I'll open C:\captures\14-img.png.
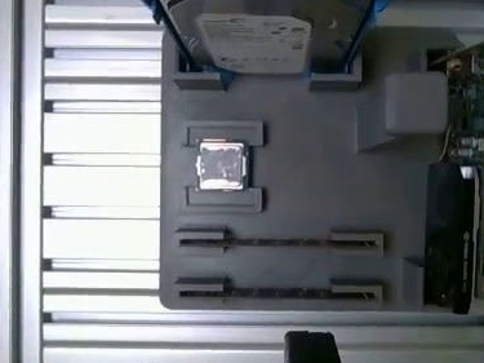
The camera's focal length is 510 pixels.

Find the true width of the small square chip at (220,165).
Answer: About 3.5 cm.
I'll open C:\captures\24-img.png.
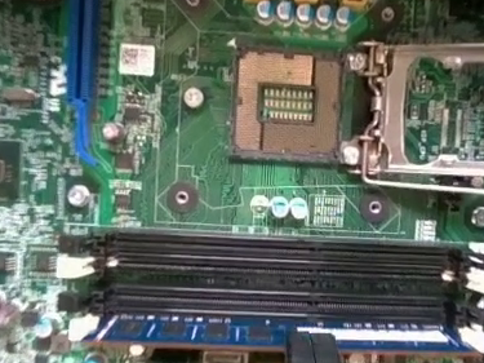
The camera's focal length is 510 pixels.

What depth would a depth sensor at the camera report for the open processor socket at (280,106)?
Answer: About 19.5 cm.
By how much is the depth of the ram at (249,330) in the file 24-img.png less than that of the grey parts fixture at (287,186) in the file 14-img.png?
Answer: 18.2 cm.
